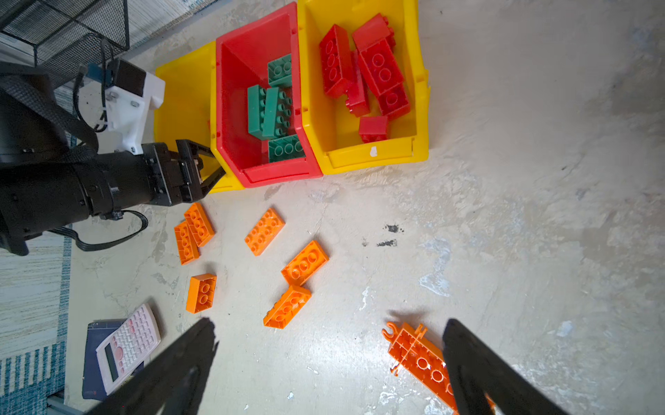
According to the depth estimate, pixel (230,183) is 33 centimeters from the camera.
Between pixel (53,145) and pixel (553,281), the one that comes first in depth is pixel (53,145).
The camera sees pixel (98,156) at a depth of 23 centimeters.
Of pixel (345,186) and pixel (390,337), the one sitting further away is pixel (345,186).
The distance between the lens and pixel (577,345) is 21 centimeters.
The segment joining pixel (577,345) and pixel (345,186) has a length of 27 centimeters.
